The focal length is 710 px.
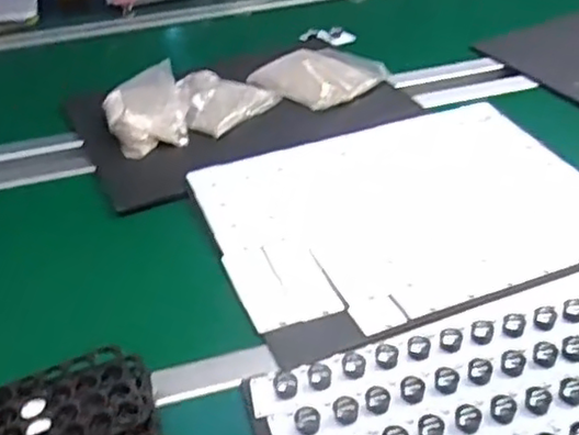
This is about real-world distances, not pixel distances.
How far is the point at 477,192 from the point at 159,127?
1.473 ft

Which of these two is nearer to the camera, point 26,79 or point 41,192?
point 41,192

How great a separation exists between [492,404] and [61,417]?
373mm

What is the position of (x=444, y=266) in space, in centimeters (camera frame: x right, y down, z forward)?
(17.2, 5.4, 79.0)

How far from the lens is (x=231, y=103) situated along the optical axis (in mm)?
1083

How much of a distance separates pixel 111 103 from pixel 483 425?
68.3 cm

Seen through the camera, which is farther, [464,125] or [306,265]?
[464,125]

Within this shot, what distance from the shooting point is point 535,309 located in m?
0.71

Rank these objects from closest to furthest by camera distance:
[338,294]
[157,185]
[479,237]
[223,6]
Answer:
[338,294]
[479,237]
[157,185]
[223,6]

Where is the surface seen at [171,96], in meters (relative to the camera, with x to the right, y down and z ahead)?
(-0.177, -0.182, 1.062)

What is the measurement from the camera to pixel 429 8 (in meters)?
1.48

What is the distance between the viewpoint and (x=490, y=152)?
0.97 meters

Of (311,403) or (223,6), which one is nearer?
(311,403)

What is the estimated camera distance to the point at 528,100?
1079mm

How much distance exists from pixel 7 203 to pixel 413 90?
63.2 centimetres

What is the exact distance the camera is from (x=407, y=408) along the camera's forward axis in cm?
63.4

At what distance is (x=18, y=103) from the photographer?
4.564ft

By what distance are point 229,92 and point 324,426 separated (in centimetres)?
62.2

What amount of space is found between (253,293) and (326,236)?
12.2 cm

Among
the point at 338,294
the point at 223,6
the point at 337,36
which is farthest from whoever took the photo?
the point at 223,6

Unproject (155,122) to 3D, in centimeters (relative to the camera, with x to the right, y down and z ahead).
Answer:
(-19.2, -13.6, 101.4)

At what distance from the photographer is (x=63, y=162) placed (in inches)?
39.89

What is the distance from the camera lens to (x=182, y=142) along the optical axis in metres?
1.02
